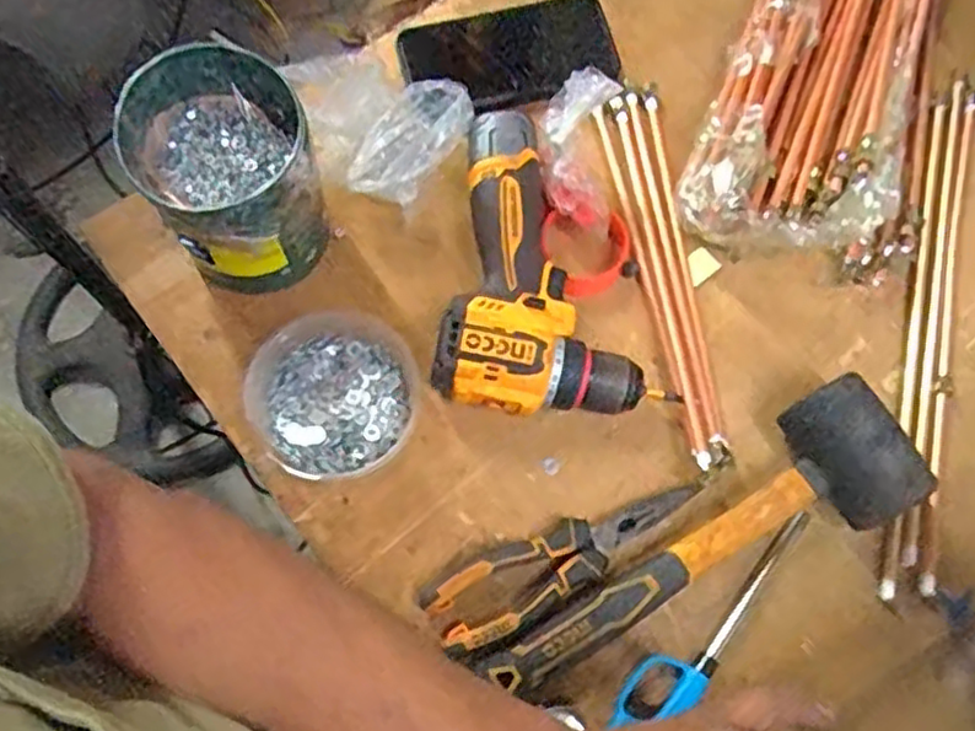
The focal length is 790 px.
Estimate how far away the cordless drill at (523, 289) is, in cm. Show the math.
Edge pixels: (476, 117), (633, 410)
Real size parallel to the image plane ≈ 23.5 cm
Apparent size = √((633 - 476)² + (410 - 117)²) = 332 px
Distance = focal length · real size / apparent size = 790 · 23.5 / 332 = 55.9 cm
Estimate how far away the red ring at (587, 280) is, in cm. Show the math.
Edge pixels: (568, 217), (569, 298)
Real size parallel to the image plane ≈ 5.9 cm
Apparent size = √((569 - 568)² + (298 - 217)²) = 81 px
Distance = focal length · real size / apparent size = 790 · 5.9 / 81 = 57.5 cm
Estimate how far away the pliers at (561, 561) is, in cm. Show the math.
Edge pixels: (430, 622), (704, 485)
Real size parallel to the image plane ≈ 20.6 cm
Apparent size = √((704 - 430)² + (622 - 485)²) = 306 px
Distance = focal length · real size / apparent size = 790 · 20.6 / 306 = 53.2 cm
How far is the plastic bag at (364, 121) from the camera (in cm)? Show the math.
Edge pixels: (278, 68), (469, 128)
Real size parallel to the image plane ≈ 14.4 cm
Apparent size = √((469 - 278)² + (128 - 68)²) = 200 px
Distance = focal length · real size / apparent size = 790 · 14.4 / 200 = 56.9 cm
